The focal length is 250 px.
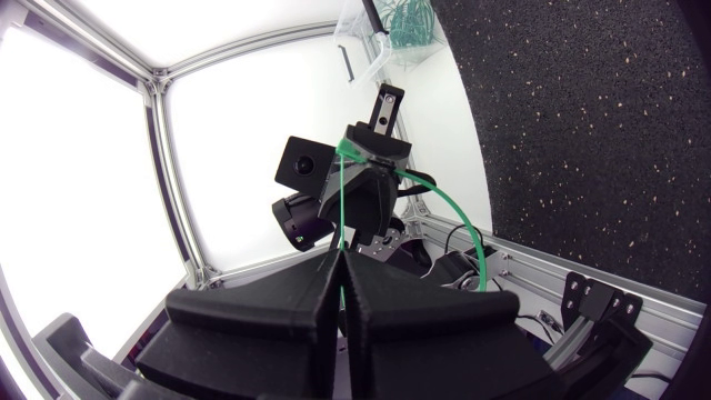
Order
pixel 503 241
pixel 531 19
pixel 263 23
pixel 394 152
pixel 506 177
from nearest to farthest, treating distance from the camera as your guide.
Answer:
pixel 394 152
pixel 531 19
pixel 506 177
pixel 503 241
pixel 263 23

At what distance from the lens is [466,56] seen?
0.400 metres

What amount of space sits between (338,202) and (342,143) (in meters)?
0.069

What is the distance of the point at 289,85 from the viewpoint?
2.459 feet

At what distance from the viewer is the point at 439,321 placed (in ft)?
0.145

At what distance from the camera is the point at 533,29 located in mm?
233

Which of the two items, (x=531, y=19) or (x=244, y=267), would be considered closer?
(x=531, y=19)

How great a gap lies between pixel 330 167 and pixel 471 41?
1.271ft

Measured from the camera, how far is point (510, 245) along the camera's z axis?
0.421m

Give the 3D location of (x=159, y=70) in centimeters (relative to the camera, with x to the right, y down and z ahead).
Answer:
(-61.7, -38.9, 60.4)

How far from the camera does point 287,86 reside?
29.44 inches

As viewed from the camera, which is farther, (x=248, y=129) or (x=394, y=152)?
(x=248, y=129)

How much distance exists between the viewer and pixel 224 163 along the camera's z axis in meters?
0.725

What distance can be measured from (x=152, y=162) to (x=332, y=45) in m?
0.704

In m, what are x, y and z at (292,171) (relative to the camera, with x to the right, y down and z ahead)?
(-0.044, -0.013, 0.211)

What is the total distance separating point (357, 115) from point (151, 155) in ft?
2.224

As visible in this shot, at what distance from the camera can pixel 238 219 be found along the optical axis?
0.744m

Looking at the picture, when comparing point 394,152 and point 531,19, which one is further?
point 531,19

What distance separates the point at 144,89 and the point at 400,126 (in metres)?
0.860

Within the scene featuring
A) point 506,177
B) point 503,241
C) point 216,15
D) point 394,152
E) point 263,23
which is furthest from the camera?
point 263,23

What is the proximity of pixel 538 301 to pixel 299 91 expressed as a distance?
863 mm

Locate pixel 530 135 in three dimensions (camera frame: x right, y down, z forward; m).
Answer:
(0.300, -0.085, 0.322)

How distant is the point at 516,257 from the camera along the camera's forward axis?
394mm
